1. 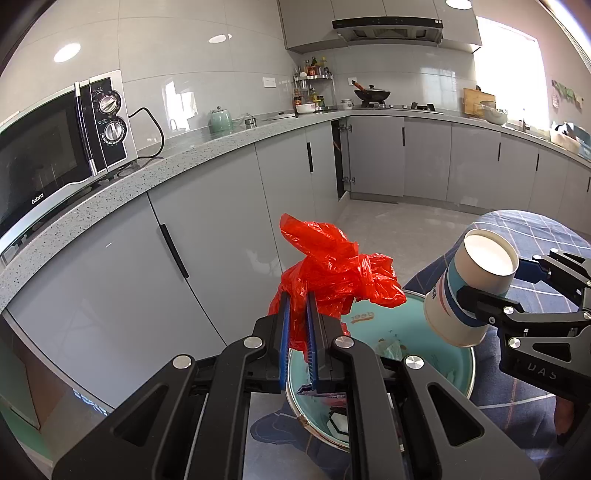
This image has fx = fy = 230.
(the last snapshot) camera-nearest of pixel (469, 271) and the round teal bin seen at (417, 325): Pixel (469, 271).
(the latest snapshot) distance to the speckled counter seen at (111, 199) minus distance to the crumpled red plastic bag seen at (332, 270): 7.3 inches.
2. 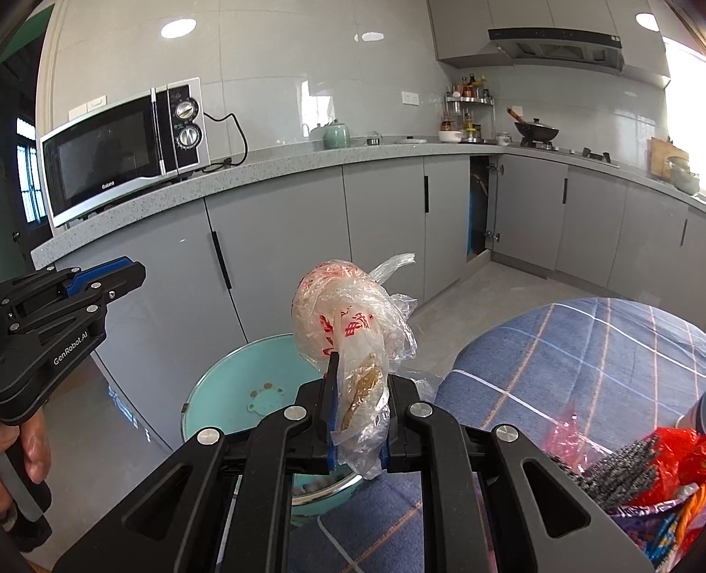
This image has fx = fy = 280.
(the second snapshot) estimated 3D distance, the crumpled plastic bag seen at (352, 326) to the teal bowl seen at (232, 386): 11.0 inches.
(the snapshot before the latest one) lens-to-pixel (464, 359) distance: 7.4 inches.
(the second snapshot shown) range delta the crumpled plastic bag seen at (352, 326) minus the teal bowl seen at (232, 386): -8.0 inches.
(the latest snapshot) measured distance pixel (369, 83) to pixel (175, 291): 59.9 inches.
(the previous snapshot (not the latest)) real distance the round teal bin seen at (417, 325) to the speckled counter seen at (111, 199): 21.6 inches.
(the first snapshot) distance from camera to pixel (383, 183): 69.5 inches.
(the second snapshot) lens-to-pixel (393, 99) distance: 58.9 inches.
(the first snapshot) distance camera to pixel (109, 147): 14.3 inches.
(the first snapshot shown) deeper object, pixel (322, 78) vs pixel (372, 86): Pixel (322, 78).
